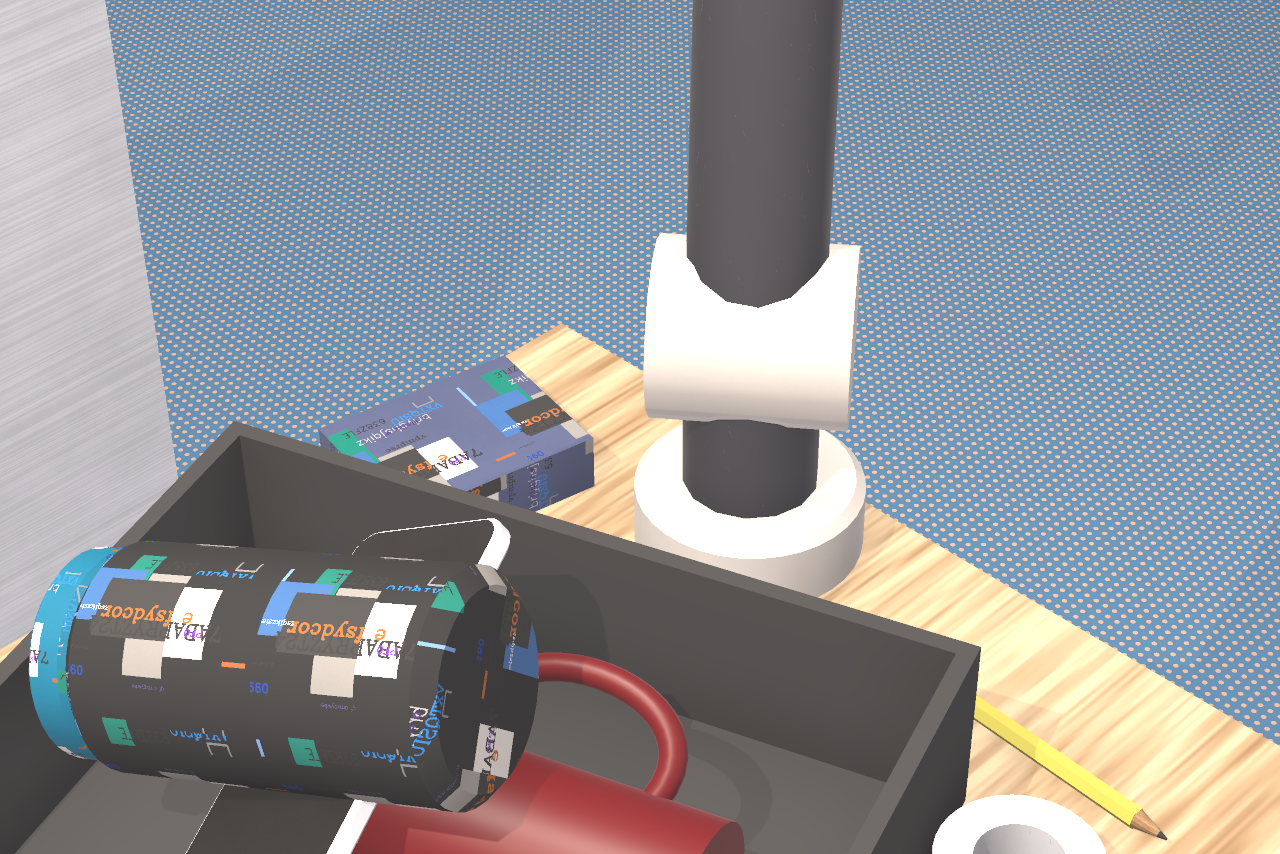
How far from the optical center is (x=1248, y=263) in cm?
231.0

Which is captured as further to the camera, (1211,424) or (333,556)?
(1211,424)

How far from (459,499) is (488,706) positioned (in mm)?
156

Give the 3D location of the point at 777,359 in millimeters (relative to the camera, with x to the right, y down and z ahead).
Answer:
(50, -25, 931)

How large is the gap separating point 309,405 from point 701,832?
4.534 feet

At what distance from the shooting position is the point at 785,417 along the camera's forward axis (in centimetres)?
94.8

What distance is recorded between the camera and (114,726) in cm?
81.2

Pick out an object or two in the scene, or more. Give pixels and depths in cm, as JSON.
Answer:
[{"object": "jar", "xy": [289, 671], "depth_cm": 77.8}, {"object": "box", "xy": [476, 437], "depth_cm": 104.0}]

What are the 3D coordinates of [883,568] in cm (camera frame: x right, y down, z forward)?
(9.7, 5.6, 101.6)

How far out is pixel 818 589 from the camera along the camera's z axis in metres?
0.994

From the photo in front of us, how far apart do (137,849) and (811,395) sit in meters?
0.291

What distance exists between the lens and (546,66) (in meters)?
2.597

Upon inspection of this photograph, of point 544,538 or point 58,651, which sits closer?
point 58,651

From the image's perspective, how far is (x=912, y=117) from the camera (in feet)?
8.247

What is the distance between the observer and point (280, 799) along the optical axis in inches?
32.52

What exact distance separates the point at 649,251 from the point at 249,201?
0.387 metres

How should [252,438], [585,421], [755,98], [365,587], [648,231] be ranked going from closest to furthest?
[365,587] → [755,98] → [252,438] → [585,421] → [648,231]

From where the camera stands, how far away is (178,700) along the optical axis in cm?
79.7
